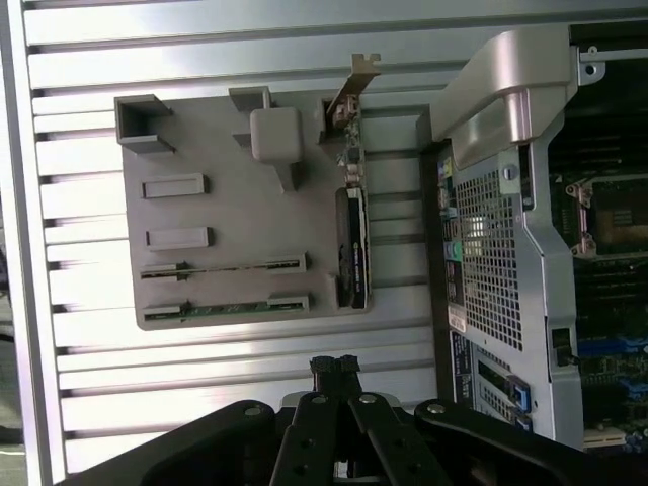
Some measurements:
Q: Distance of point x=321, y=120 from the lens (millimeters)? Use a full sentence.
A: Looking through the camera, point x=321, y=120 is about 326 mm away.
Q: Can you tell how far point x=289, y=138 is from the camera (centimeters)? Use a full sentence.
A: Along the camera's viewing axis, point x=289, y=138 is 22.5 cm out.
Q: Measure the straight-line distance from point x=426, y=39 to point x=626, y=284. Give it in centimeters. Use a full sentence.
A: Measured point to point, point x=426, y=39 and point x=626, y=284 are 29.0 cm apart.
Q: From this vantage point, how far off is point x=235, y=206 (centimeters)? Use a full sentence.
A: From the lens, point x=235, y=206 is about 36.0 cm away.
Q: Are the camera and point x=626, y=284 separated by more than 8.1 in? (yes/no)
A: Yes.
